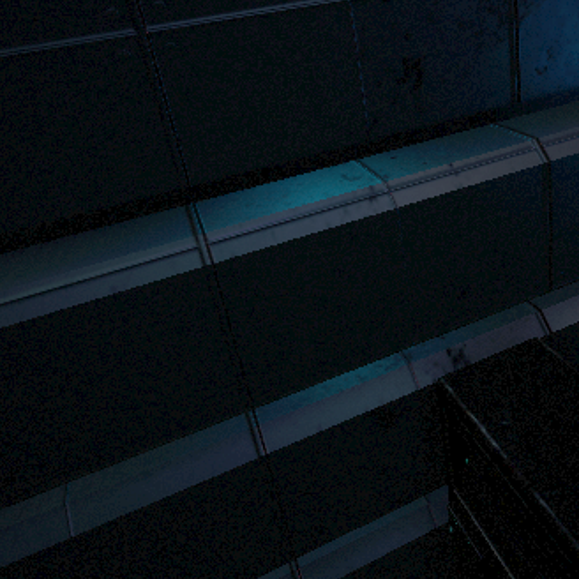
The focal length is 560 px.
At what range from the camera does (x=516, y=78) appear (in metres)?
2.31

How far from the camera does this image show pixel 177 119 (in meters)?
2.06

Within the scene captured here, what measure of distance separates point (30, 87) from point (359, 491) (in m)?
2.23

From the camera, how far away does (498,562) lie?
2620 millimetres

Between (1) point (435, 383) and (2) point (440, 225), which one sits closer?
(2) point (440, 225)

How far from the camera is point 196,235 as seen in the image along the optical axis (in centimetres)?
216

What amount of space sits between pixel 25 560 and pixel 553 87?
2.91 metres

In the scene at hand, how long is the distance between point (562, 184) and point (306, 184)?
1.17 m

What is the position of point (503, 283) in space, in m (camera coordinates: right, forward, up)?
(1.01, 2.56, 0.03)

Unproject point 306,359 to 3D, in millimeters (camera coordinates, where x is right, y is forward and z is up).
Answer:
(83, 2446, -275)

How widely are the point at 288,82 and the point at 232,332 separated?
0.98m

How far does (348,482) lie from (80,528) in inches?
44.0

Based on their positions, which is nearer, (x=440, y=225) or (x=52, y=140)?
(x=52, y=140)

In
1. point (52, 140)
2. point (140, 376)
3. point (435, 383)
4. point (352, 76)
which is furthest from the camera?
point (435, 383)

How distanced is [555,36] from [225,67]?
149 centimetres

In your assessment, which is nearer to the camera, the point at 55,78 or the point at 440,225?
the point at 55,78

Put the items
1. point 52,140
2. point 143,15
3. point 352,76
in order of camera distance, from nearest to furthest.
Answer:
point 143,15 < point 52,140 < point 352,76

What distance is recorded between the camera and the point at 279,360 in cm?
241

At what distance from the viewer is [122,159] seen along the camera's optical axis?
6.85 feet

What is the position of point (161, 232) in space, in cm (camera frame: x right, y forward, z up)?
(-47, 225, 23)

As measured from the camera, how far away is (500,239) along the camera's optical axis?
244 centimetres

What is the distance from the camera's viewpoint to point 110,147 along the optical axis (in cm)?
206

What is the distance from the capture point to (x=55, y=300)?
208 cm
